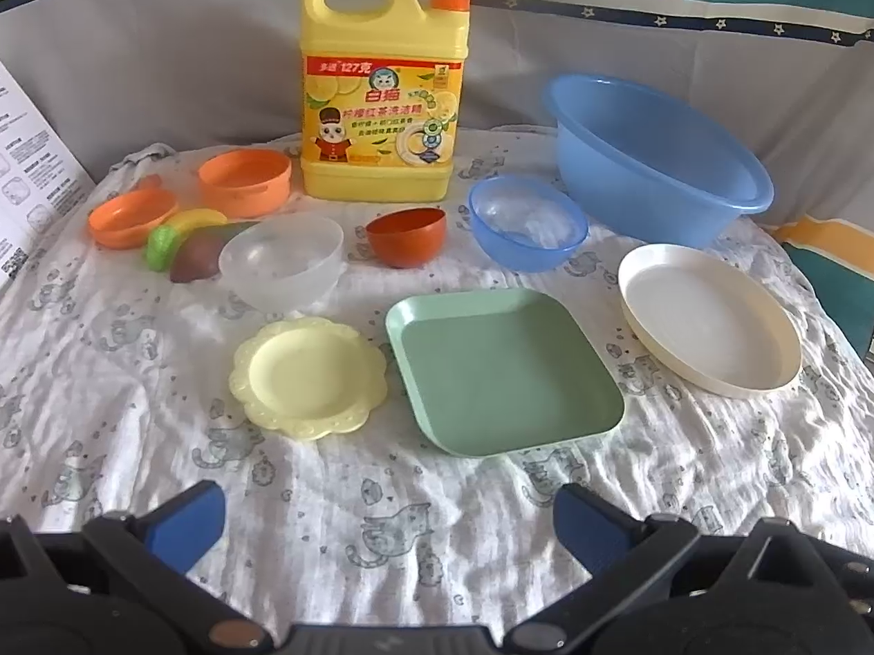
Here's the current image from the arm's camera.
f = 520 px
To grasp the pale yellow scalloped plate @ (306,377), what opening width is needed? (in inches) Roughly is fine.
My estimate is 4 inches.
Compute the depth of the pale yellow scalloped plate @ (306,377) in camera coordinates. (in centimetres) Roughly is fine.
Roughly 32 centimetres.
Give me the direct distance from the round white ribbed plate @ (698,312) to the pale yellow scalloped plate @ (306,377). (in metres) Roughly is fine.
Somewhere around 0.35 metres.
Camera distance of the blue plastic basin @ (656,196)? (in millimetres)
Estimated at 411 millimetres.
